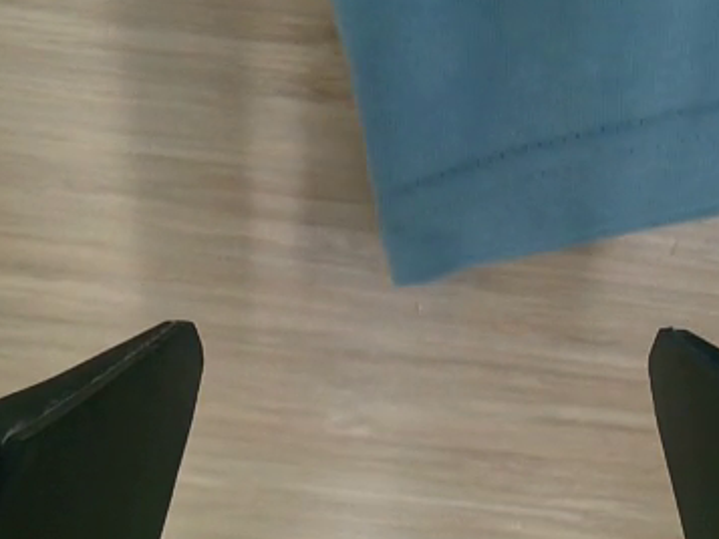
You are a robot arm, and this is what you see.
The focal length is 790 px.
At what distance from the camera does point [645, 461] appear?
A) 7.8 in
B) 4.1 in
A)

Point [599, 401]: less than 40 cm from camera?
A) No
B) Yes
B)

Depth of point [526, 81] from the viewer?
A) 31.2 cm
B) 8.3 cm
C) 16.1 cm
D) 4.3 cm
C)

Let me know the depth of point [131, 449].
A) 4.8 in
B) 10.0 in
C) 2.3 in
A)

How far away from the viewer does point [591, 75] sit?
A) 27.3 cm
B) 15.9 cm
B)

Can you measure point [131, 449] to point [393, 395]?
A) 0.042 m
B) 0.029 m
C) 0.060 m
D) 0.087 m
D)

